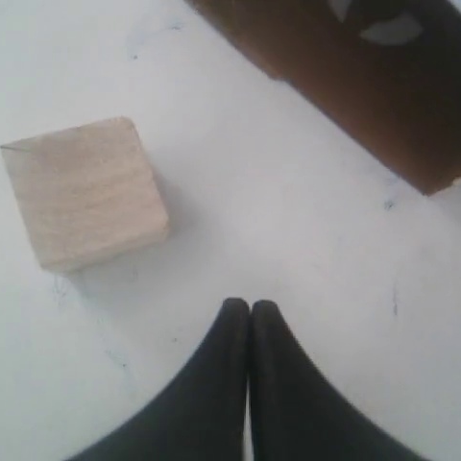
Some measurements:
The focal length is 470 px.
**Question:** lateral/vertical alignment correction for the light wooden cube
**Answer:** 7.3 cm to the left and 0.4 cm up

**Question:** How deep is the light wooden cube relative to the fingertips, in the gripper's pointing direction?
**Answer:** 10.5 cm

